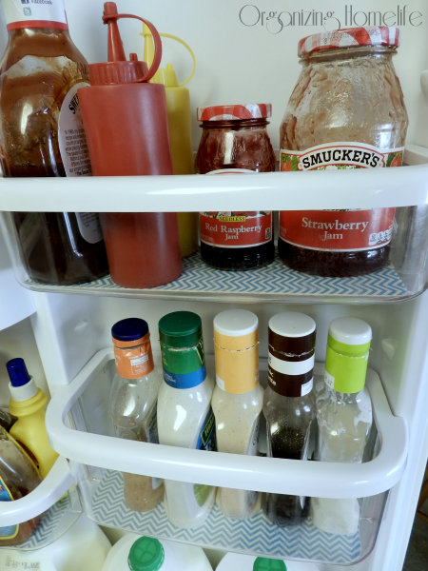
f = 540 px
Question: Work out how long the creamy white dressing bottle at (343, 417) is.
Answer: about 19.7 cm

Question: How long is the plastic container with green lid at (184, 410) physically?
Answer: about 20.1 cm

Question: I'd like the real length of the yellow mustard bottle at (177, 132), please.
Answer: about 19.4 cm

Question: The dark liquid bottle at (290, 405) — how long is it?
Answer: about 19.7 cm

